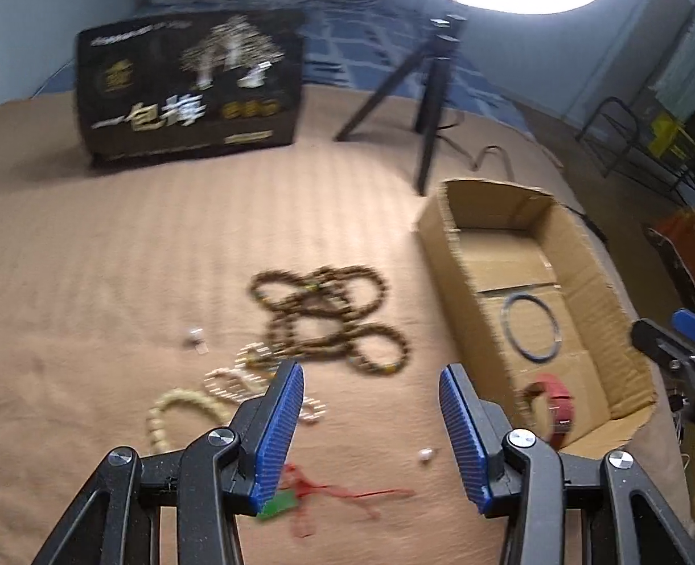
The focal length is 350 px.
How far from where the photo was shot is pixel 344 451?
21.1cm

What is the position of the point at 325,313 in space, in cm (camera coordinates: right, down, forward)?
(-1.7, 2.3, 26.4)

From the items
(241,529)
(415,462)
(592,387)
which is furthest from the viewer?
(592,387)

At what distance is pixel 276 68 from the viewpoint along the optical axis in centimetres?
29.5

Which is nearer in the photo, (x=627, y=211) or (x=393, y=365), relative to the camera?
(x=393, y=365)

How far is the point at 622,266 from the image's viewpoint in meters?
1.009

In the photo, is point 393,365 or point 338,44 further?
point 338,44

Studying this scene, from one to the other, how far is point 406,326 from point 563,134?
1.942 meters

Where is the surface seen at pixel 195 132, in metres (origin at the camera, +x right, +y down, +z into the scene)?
(-0.152, -0.146, 0.302)

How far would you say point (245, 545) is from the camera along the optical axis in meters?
0.163

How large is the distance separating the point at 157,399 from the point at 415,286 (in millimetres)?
222

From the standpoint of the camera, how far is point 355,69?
0.567 metres

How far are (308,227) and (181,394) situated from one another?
17.6cm

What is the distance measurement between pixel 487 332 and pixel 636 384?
0.191 meters

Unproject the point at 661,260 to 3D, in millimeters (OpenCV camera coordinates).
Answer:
(1464, -105, 1151)

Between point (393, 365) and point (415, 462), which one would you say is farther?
point (393, 365)

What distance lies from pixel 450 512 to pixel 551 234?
303 mm

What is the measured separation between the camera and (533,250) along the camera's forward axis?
0.358m

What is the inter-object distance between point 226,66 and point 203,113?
0.166ft

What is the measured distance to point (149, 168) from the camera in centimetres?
30.4

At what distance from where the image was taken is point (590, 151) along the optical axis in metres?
1.554

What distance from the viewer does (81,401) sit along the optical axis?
0.181 m

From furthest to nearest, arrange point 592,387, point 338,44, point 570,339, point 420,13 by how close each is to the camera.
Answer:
point 420,13 → point 338,44 → point 570,339 → point 592,387
